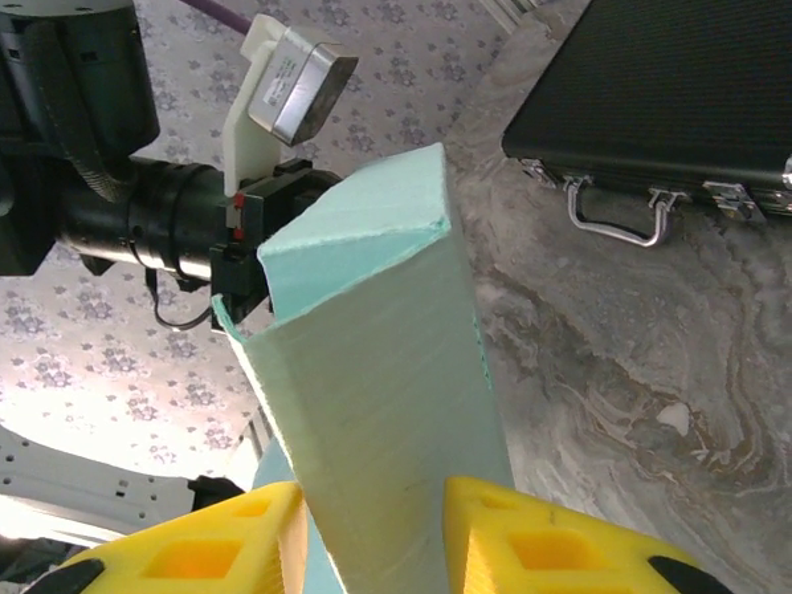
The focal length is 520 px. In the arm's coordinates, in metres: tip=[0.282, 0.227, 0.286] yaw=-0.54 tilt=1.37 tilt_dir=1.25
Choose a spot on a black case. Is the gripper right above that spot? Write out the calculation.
Black case: at (664, 96)
Going straight down, the gripper lands at: (375, 504)
Offset right in the picture ≈ 0.109 m
Offset up in the picture ≈ 0.330 m
Picture right, in the arm's axes = (cos(yaw), sin(yaw)) = (cos(-0.54), sin(-0.54)) = (0.858, -0.514)
Picture up, in the arm's axes = (-sin(yaw), cos(yaw)) = (0.514, 0.858)
Move = offset right × picture right + offset up × picture up = 0.109 × (0.858, -0.514) + 0.330 × (0.514, 0.858) = (0.263, 0.227) m
Goal = tip + move = (0.282, 0.227) + (0.263, 0.227) = (0.545, 0.454) m
Length of the move = √(0.263² + 0.227²) = 0.347 m
Lined up (within 0.02 m)? 0.347 ≥ 0.02, so no
